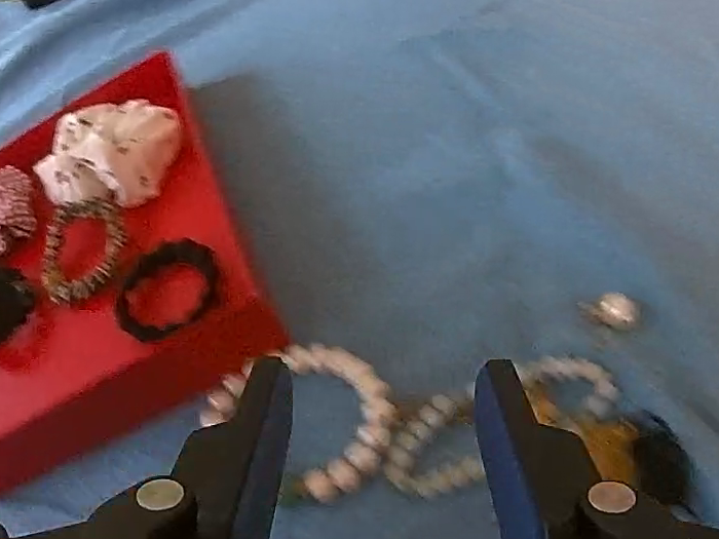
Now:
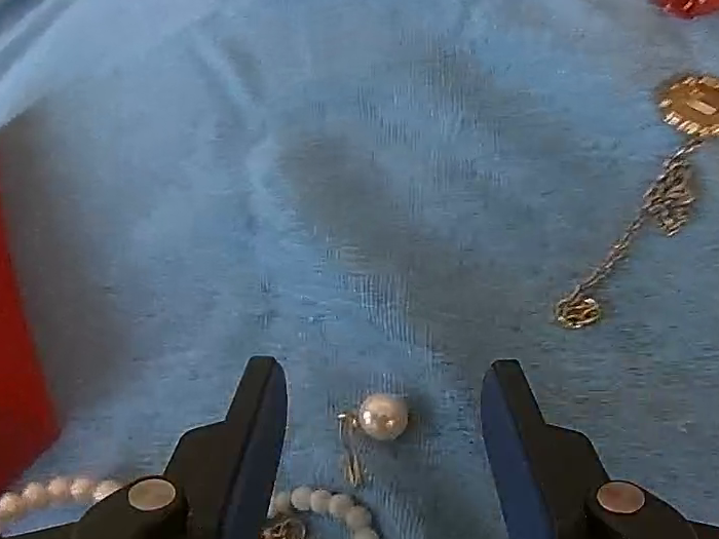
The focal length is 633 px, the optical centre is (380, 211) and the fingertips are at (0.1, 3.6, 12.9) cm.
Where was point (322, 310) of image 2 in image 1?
[565, 244]
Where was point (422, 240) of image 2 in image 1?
[636, 208]
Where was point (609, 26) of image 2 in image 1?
out of view
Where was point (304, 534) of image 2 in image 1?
[552, 386]
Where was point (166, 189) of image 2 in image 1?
[411, 151]
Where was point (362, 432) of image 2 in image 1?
[601, 321]
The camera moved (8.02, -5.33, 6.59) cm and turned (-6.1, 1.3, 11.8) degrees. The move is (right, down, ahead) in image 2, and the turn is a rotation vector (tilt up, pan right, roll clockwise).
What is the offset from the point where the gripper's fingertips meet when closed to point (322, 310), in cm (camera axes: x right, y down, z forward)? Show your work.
Match in image 1: (565, 244)
Lens distortion: small
With the camera's turn undone = (565, 244) rotated by (6.1, -1.3, -11.8) degrees = (546, 140)
Shift in x = 546 - 322 = 224 px
Pixels from centre = 546 - 380 = 166 px
Depth = (focal length * move right - pixels from centre * move ahead) / shift = (633 * 8.02 - 166 * 6.59) / 224 = (5076.66 - 1093.94) / 224 = 3982.72 / 224 = 17.8 cm
Right of the camera = (x - centre x) * depth / focal length = (322 - 380) * 17.8 / 633 = -1.6 cm
Down from the camera = (y - centre y) * depth / focal length = (310 - 211) * 17.8 / 633 = 2.8 cm
Offset = (right, down, depth) - fingertips = (-1.6, 2.8, 17.8) - (0.1, 3.6, 12.9) = (-1.7, -0.8, 4.9) cm
Would closing now pinch that exact spot? no
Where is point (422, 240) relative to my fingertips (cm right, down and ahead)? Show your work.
Match in image 1: (636, 208)
Lens distortion: too large to triangulate
Depth by eye ~ 16.9 cm
Right of the camera = (x - centre x) * depth / focal length = (422 - 380) * 16.9 / 633 = 1.1 cm
Down from the camera = (y - centre y) * depth / focal length = (240 - 211) * 16.9 / 633 = 0.8 cm
Offset = (right, down, depth) - fingertips = (1.1, 0.8, 16.9) - (0.1, 3.6, 12.9) = (1.0, -2.8, 4.0) cm
Would closing now pinch that exact spot? no
